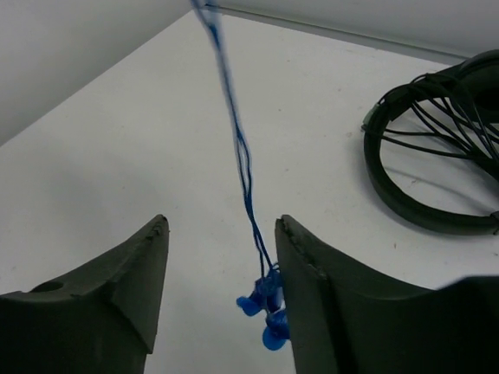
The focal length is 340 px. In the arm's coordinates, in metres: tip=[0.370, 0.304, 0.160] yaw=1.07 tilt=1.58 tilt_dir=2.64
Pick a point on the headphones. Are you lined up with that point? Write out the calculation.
Headphones: pixel (469, 83)
Spot straight below the gripper: (279, 337)
Error right in the image ≈ 0.198 m
Error up in the image ≈ 0.171 m
Image right, in the arm's axes = (cos(yaw), sin(yaw)) = (cos(1.07), sin(1.07)) = (0.480, 0.877)
Image up, in the arm's axes = (-sin(yaw), cos(yaw)) = (-0.877, 0.480)
Move = error right × image right + error up × image up = 0.198 × (0.480, 0.877) + 0.171 × (-0.877, 0.480) = (-0.055, 0.256) m
New position = tip + move = (0.370, 0.304) + (-0.055, 0.256) = (0.315, 0.560) m
Distance to move = √((-0.055)² + 0.256²) = 0.262 m
Lined up (within 0.02 m)? 0.262 ≥ 0.02, so no
